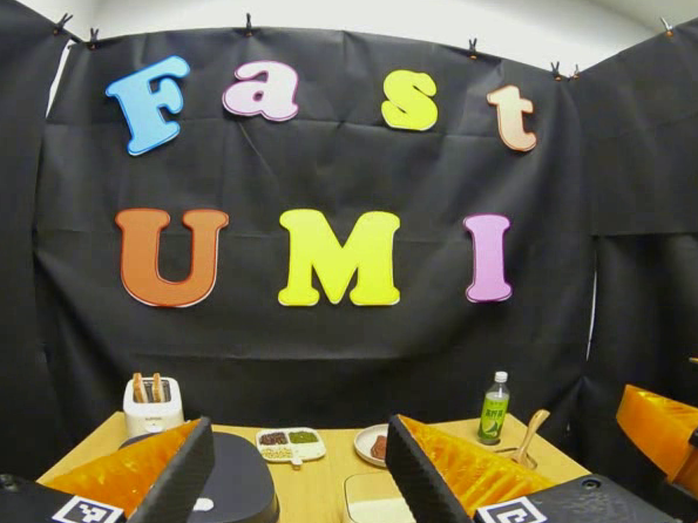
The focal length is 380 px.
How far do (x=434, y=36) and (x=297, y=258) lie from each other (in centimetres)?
107.6

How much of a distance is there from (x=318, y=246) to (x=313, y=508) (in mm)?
715

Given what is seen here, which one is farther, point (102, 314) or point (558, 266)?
point (558, 266)

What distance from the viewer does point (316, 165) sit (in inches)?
39.90

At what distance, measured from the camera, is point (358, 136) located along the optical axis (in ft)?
3.40

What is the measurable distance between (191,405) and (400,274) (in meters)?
0.70

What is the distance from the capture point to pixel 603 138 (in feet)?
3.42

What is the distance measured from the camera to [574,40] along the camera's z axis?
1.19 m

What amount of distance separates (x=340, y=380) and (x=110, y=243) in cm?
76.2

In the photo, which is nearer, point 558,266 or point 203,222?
point 203,222

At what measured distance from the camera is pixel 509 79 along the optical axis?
1.12m

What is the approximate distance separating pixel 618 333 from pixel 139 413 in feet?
4.41

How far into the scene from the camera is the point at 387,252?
1.03m

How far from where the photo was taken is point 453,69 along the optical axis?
1.11 metres

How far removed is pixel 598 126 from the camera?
1.06 metres

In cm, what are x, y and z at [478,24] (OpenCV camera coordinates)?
(55.8, -109.3, 117.5)

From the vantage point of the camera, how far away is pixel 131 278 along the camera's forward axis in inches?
34.56

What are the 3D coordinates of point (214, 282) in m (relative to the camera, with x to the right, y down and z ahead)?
(-0.351, 0.061, 0.932)

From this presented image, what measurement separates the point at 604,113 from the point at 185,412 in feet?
5.74

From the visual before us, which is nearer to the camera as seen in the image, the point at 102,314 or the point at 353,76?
the point at 102,314

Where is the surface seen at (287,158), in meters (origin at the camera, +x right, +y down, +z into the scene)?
(-0.166, -0.326, 1.000)
